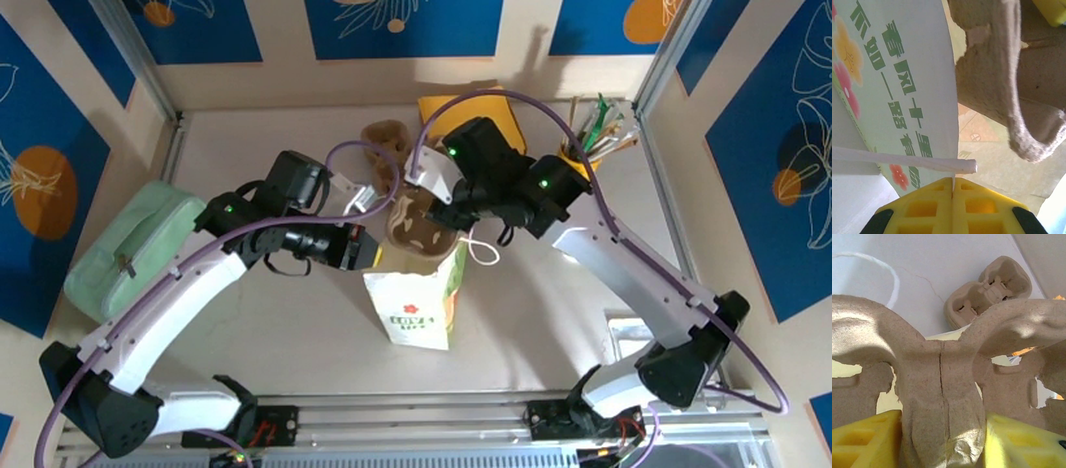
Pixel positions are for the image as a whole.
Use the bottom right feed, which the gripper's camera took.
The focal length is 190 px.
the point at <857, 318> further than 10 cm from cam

No

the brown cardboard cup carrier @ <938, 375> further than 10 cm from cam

No

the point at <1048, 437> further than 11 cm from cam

No

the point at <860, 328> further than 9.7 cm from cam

No

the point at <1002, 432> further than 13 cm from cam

No

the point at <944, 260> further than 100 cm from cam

No

